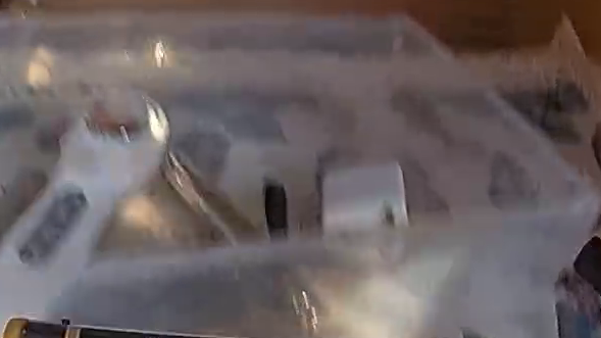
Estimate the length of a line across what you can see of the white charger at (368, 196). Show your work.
Actual size ≈ 3.7 cm
Edge pixels: (320, 201), (405, 193)
Size in pixels = √((405 - 320)² + (201 - 193)²) = 85 px
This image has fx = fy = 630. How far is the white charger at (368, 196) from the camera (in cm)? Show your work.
Distance = focal length × actual size / size in pixels = 630 × 3.7 / 85 = 27.4 cm
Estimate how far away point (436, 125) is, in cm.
38.6
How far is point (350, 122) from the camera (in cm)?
37.3
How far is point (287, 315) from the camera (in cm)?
20.3
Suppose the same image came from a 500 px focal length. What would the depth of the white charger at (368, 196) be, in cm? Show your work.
Distance = focal length × actual size / size in pixels = 500 × 3.7 / 85 = 21.8 cm
